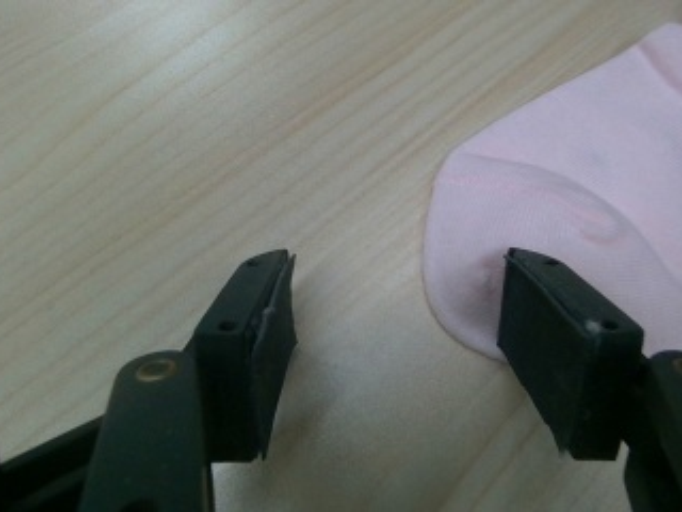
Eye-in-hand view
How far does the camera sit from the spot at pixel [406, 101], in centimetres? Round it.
14 cm.
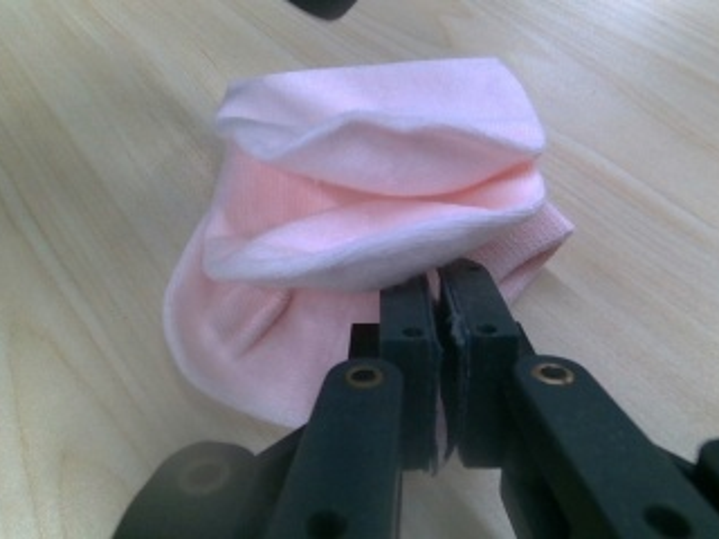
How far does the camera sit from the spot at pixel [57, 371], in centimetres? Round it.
12 cm.
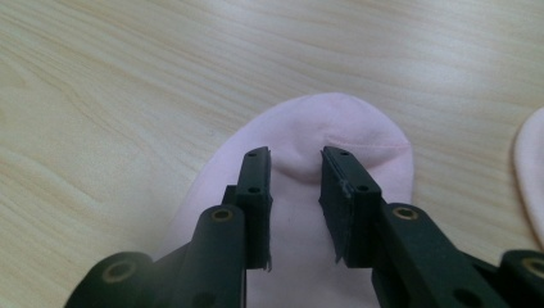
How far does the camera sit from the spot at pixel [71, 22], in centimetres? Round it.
17 cm.
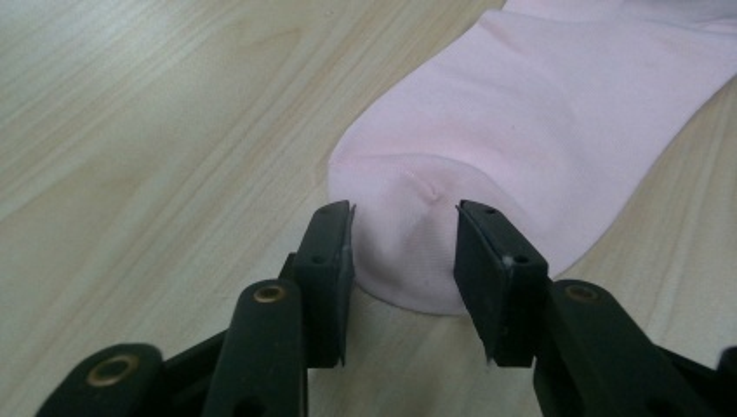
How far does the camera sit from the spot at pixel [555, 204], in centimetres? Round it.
12 cm.
